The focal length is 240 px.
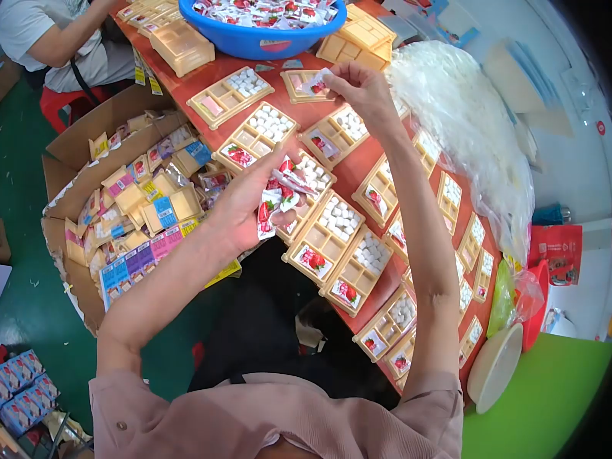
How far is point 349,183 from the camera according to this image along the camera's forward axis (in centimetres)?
39.5

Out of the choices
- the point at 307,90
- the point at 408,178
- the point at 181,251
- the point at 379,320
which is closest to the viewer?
the point at 181,251

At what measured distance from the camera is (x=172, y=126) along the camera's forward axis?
18.75 inches

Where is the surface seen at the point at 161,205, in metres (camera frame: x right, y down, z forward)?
(-0.317, -0.054, 0.449)

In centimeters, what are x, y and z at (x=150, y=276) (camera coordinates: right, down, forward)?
(-17.7, 5.5, 22.4)

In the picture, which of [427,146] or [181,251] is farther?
[427,146]

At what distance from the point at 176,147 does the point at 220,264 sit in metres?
0.369

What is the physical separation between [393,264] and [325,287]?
142mm

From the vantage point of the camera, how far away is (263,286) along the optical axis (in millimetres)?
497

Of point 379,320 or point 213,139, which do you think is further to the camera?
point 379,320

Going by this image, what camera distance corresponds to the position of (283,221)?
27.0 centimetres

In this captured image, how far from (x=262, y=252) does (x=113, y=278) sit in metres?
0.367

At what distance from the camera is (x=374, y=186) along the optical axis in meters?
0.398

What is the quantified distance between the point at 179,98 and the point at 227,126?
4.46 inches

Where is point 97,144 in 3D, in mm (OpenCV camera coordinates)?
(-768, -333, 575)

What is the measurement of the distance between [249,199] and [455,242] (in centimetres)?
48.1

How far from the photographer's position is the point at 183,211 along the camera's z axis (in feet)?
1.548

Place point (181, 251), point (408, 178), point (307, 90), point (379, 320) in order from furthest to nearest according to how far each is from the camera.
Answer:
point (379, 320) > point (307, 90) > point (408, 178) > point (181, 251)

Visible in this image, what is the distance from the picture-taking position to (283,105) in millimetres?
375

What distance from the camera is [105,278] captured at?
401 mm

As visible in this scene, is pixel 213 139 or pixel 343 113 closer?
pixel 213 139

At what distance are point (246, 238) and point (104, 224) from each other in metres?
0.495

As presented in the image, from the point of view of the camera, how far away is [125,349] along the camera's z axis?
20.3cm
